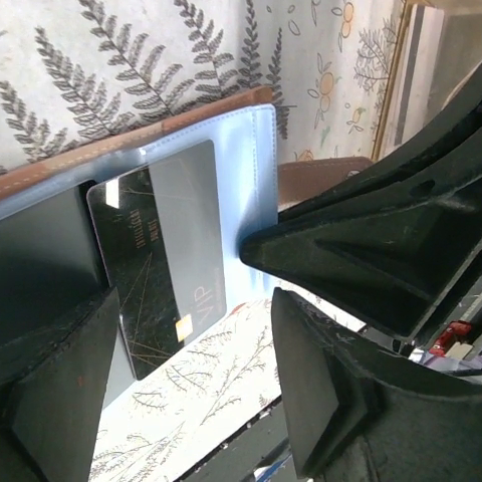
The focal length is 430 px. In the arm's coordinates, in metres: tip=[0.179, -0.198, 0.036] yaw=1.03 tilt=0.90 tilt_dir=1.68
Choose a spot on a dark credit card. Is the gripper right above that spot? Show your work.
Dark credit card: pixel (161, 251)
Spot straight below the gripper: (155, 280)
Error right in the image: about 0.003 m
Error up in the image: about 0.011 m
Image right, in the arm's axes = (cos(yaw), sin(yaw)) = (cos(1.03), sin(1.03)) = (0.515, 0.857)
Image up, in the arm's axes = (-sin(yaw), cos(yaw)) = (-0.857, 0.515)
Move = error right * image right + error up * image up = 0.003 * (0.515, 0.857) + 0.011 * (-0.857, 0.515) = (-0.008, 0.008) m
New position = tip + move = (0.179, -0.198) + (-0.008, 0.008) = (0.171, -0.190) m
Distance to move = sqrt((-0.008)^2 + 0.008^2) = 0.011 m
Lined up (within 0.02 m)? 0.011 < 0.02, so yes
